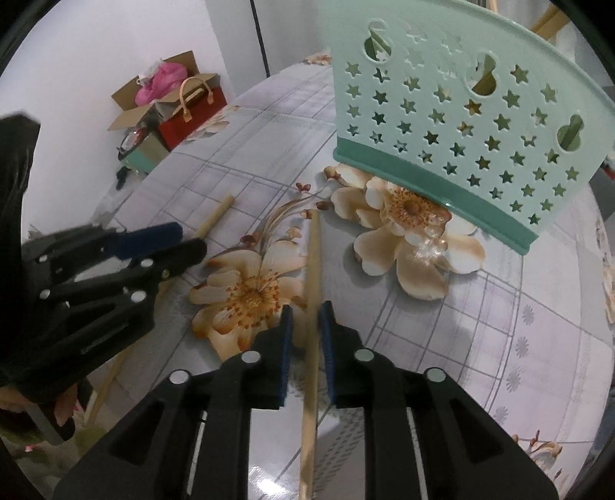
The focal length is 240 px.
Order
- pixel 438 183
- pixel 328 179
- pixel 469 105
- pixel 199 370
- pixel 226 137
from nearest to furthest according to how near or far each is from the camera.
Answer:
pixel 469 105 < pixel 199 370 < pixel 438 183 < pixel 328 179 < pixel 226 137

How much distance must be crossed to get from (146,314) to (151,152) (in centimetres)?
109.8

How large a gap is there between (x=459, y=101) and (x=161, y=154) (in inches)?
45.93

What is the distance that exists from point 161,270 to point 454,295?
171 millimetres

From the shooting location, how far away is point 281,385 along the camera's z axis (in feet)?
0.224

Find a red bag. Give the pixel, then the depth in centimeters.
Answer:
[196,112], 81.9 centimeters

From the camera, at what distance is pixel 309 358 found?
0.381ft

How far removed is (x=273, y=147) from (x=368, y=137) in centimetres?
9.2

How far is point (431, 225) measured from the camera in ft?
0.480

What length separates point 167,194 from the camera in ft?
0.631

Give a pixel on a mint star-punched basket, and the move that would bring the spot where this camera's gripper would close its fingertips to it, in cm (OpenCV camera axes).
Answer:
(454,115), offset (8.1, -11.2, -3.5)

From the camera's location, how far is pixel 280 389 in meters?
0.067

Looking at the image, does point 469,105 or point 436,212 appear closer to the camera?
point 469,105

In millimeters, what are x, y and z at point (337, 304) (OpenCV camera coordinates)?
(18, 29, 131)

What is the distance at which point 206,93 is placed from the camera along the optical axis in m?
0.808

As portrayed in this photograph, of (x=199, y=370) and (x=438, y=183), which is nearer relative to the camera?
(x=199, y=370)

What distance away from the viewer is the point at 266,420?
4.08 inches

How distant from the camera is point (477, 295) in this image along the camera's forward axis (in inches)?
4.73

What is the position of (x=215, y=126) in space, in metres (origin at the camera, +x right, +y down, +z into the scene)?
(-0.107, -0.152, 0.238)
